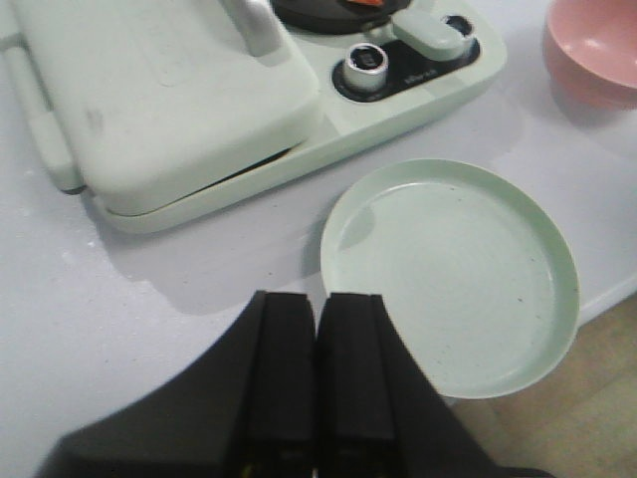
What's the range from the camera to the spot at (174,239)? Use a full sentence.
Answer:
The distance from the camera to the spot at (174,239) is 0.378 m.
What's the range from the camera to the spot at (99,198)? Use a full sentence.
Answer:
The distance from the camera to the spot at (99,198) is 0.321 m.
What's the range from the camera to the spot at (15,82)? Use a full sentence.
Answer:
The distance from the camera to the spot at (15,82) is 0.350 m.
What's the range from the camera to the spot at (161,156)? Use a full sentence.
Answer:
The distance from the camera to the spot at (161,156) is 0.300 m.
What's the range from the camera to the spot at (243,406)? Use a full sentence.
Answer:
The distance from the camera to the spot at (243,406) is 0.073 m.
